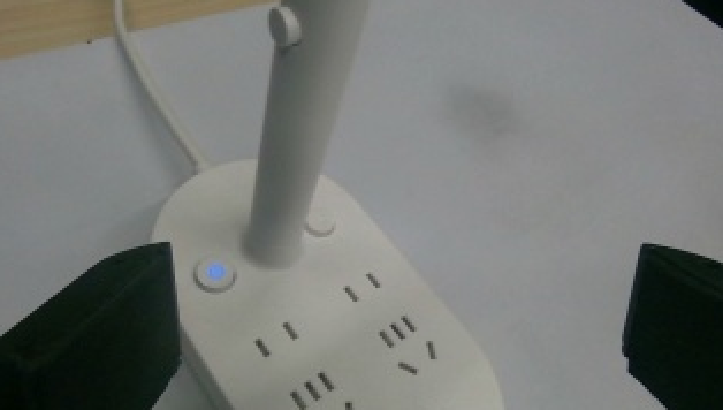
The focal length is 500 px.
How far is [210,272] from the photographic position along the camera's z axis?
198 millimetres

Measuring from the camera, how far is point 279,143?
6.14 inches

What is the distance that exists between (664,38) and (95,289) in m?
0.58

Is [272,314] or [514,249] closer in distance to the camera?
[272,314]

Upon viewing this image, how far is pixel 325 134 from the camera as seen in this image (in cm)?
15.6

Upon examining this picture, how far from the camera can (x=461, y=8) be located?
44.0 cm

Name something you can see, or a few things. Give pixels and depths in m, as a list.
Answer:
- blue-lit button (215, 272): 0.198 m
- stem (311, 102): 0.142 m

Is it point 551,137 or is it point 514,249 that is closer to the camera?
point 514,249

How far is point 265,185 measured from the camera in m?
0.17

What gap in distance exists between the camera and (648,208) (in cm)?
34.5

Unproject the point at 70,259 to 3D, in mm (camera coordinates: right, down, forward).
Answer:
(-131, 24, 221)

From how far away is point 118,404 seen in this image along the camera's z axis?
7.1 centimetres

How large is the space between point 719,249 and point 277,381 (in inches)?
12.53

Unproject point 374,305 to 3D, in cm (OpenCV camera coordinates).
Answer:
(0.5, 4.2, 21.0)

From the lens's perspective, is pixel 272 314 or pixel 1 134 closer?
pixel 272 314

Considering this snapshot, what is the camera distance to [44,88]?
27.4 cm

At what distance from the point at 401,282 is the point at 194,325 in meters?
0.09

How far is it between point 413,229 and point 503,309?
0.214 feet
